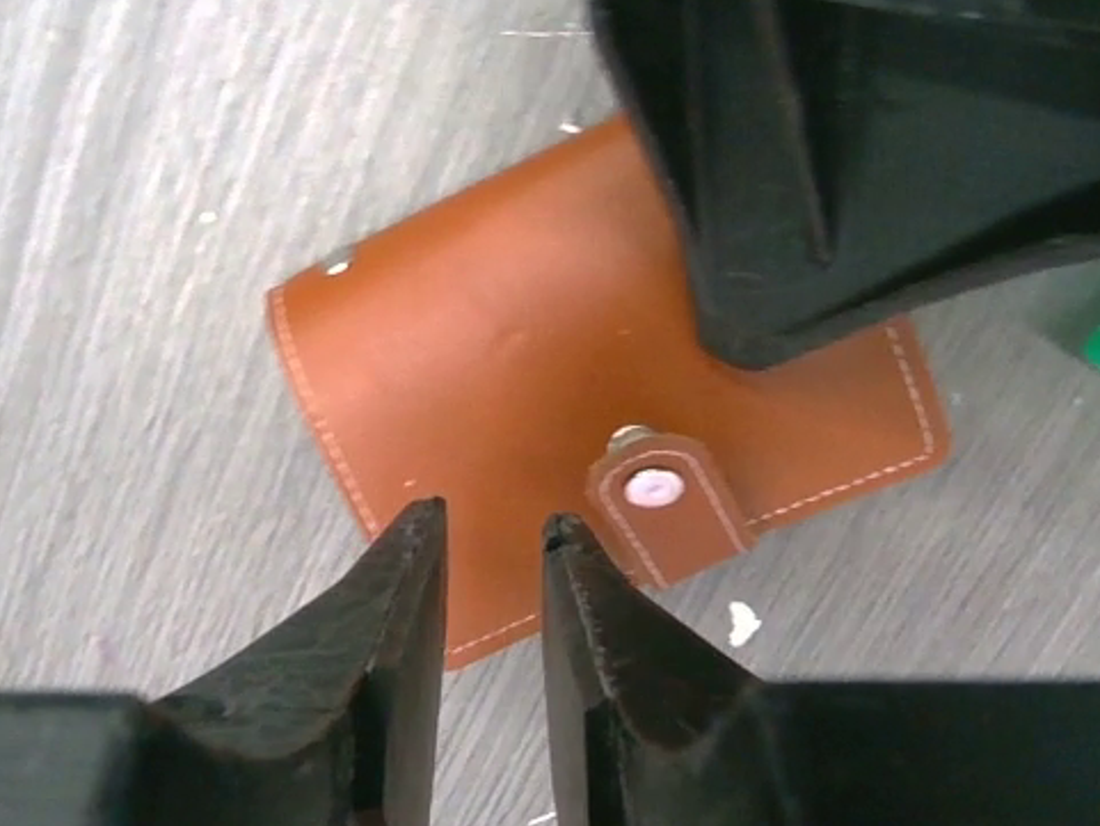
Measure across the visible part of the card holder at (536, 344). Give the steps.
Real span ~ 7.9 cm
Edge pixels: (516, 164), (696, 573)
Span in the image = sqrt((696 - 516)**2 + (573 - 164)**2) = 447 px
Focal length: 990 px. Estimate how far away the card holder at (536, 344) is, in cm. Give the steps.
Depth = focal length * real span / span in the image = 990 * 7.9 / 447 = 17.5 cm
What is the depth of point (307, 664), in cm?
8.6
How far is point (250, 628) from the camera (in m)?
0.217
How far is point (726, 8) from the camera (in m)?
0.114
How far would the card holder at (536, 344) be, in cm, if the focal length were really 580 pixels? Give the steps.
Depth = focal length * real span / span in the image = 580 * 7.9 / 447 = 10.3 cm
